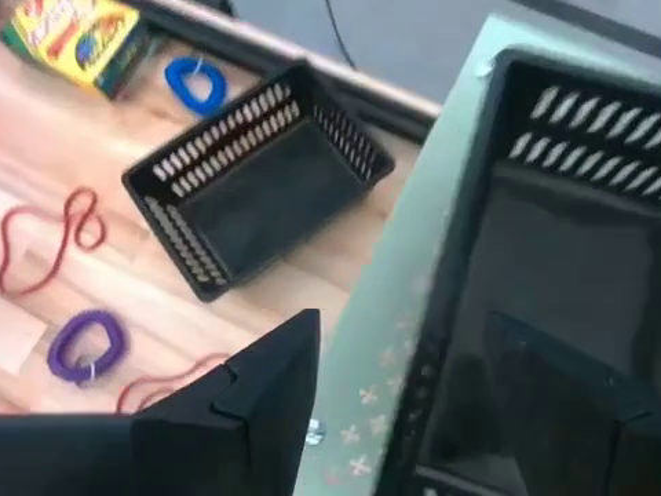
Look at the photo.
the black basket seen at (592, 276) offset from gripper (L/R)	Right by 79 mm
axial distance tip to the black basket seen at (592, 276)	68 mm
